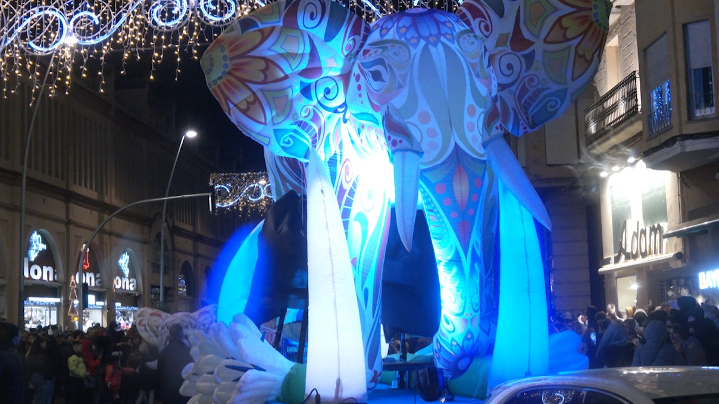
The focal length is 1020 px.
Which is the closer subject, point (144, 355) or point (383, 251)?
point (383, 251)

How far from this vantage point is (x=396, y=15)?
30.8 feet

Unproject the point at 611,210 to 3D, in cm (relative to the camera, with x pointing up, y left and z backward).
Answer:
(-23, -688, -2794)

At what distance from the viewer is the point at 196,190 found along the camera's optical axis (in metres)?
65.6

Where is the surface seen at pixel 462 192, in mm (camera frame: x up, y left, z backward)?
(83, -891, -8847)

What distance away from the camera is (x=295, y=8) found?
9.87 metres

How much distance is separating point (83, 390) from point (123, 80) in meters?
33.7

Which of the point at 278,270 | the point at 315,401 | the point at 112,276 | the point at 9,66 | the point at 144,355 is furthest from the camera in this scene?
the point at 112,276

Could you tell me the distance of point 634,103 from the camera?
971 inches

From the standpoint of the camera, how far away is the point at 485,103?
915 centimetres

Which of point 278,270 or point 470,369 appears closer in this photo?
point 470,369

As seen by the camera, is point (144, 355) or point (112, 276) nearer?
point (144, 355)

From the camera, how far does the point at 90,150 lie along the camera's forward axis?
4406cm

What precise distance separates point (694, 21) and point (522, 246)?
523 inches

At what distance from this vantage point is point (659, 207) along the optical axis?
24.1 meters

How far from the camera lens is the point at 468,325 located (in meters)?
8.80

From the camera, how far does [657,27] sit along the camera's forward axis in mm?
21677

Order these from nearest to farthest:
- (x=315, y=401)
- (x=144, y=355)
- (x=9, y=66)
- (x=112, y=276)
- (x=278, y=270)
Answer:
(x=315, y=401), (x=278, y=270), (x=144, y=355), (x=9, y=66), (x=112, y=276)

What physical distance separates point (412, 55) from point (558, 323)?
34.1 feet

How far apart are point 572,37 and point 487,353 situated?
314 cm

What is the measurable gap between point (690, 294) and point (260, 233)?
490 inches

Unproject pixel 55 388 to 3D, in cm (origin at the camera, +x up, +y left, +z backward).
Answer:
(-414, 675, -2245)

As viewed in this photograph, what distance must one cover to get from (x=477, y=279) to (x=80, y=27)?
8738 millimetres
